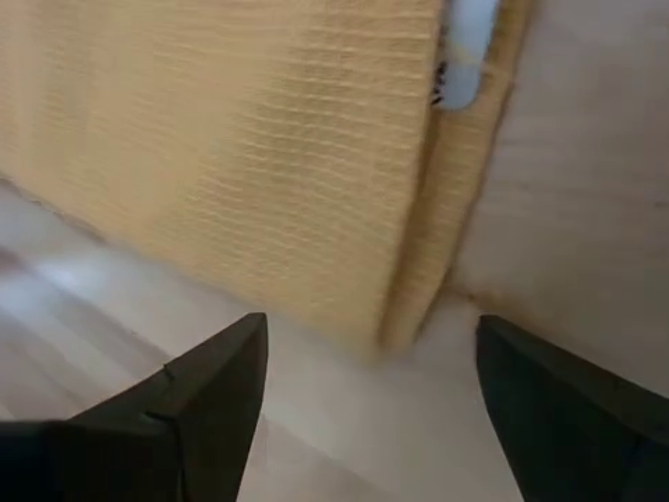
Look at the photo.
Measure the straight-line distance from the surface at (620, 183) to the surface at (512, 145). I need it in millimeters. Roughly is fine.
About 21mm.
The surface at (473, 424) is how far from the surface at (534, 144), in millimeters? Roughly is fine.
About 68mm.
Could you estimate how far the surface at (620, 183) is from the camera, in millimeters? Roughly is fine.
About 82mm.
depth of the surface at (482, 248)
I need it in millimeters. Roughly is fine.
About 100mm.
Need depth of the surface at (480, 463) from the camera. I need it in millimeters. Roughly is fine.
About 114mm.
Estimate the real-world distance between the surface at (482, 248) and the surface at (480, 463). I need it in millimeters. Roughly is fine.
About 56mm.
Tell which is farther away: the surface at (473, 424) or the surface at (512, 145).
The surface at (473, 424).
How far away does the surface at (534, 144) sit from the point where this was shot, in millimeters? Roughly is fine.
About 88mm.
